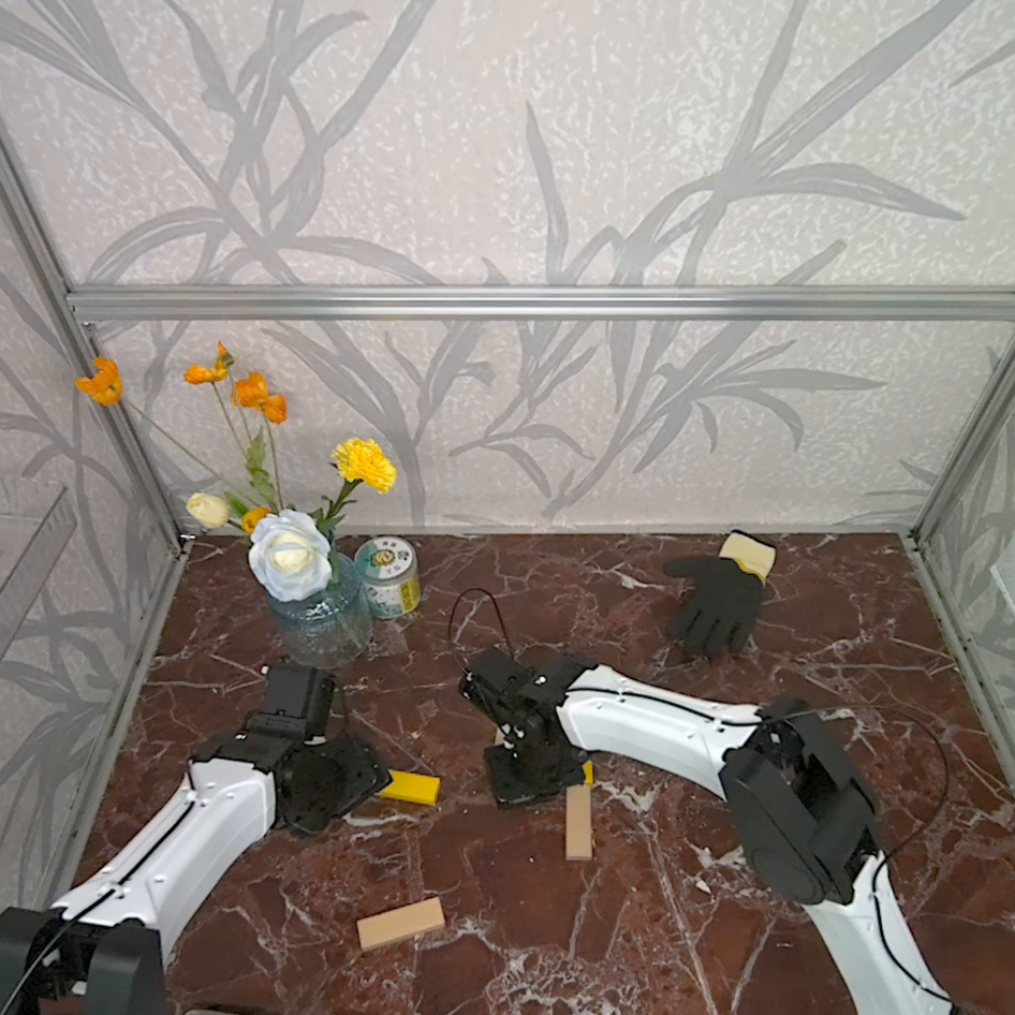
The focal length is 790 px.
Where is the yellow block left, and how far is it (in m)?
(412, 788), 0.951 m
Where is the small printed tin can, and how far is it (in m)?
(387, 568), 1.077 m
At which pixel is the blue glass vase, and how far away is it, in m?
(314, 633), 1.088 m
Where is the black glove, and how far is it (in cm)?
(719, 598), 115.7 cm
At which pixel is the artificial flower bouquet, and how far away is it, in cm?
(292, 558), 75.6 cm
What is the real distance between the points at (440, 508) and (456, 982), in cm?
68.9
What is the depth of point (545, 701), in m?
0.70
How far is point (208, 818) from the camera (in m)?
0.55
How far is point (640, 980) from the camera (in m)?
0.82
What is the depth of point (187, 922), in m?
0.51
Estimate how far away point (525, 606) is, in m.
1.14
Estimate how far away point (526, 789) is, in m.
0.85
